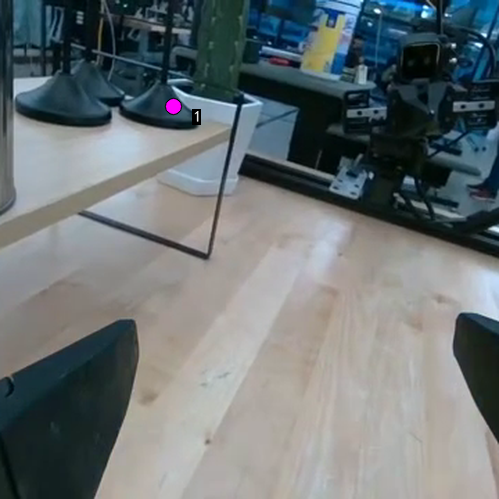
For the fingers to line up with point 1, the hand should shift 0.08 m left.
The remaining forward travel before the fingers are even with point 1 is 0.30 m.
